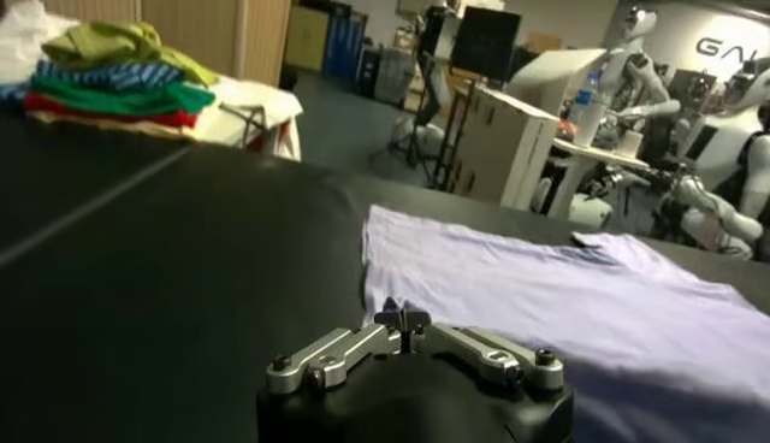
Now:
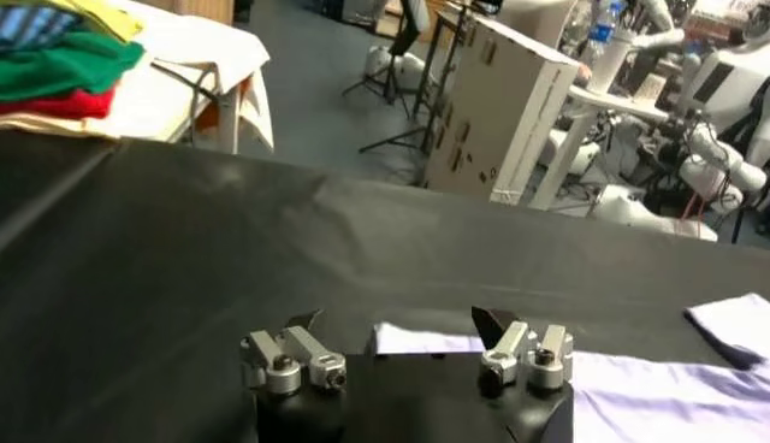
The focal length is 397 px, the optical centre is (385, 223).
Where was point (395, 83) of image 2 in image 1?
[417, 150]
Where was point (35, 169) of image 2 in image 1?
[153, 150]
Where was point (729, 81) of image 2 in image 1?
[715, 141]
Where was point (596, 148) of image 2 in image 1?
[607, 208]
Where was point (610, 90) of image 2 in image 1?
[595, 144]
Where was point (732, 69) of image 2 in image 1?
[716, 130]
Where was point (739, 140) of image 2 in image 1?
[732, 194]
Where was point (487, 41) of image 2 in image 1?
[488, 105]
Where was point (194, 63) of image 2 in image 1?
[248, 106]
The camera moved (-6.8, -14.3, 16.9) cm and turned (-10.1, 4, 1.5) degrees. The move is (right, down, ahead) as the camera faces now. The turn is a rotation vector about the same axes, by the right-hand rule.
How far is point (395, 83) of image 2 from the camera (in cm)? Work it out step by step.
In image 1: (417, 150)
Lens distortion: small
Without the rotation = (417, 150) rotated by (10.1, -4, -1.5) degrees = (387, 74)
Disparity in y = 74 − 83 = -9 px, too small to triangulate
Depth by eye ≈ 344.8 cm
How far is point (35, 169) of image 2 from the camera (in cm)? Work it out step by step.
In image 1: (153, 150)
Lens distortion: small
Without the rotation = (153, 150) rotated by (10.1, -4, -1.5) degrees = (98, 76)
Disparity in y = 76 − 169 = -93 px
Pixels from centre = 76 − 223 = -147 px
Depth = (focal length × move down − pixels from centre × move ahead) / disparity = (397 × (-14.3) − (-147) × 16.9) / (-93) = (-5677.1 − (-2484.3)) / (-93) = -3192.8 / (-93) = 34.3 cm
